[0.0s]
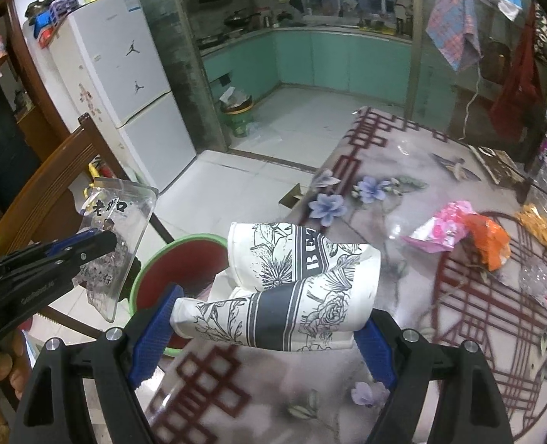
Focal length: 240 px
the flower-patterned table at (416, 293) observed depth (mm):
265
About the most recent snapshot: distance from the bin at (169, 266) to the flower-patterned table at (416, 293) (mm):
475
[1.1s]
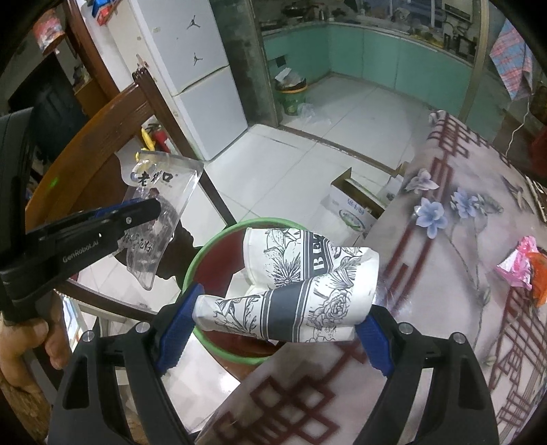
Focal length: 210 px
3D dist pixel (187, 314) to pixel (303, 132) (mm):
1625
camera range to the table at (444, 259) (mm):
205
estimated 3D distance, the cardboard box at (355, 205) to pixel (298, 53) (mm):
1676
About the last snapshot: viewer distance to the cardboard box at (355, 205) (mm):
920
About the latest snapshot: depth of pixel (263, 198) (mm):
1246
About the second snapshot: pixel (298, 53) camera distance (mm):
1466
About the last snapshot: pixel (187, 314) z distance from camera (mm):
88
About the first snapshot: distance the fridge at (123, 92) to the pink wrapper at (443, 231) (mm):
1547
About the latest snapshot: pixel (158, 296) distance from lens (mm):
1060
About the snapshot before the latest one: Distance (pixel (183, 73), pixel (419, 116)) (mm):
1491
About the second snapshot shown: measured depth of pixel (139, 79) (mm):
242
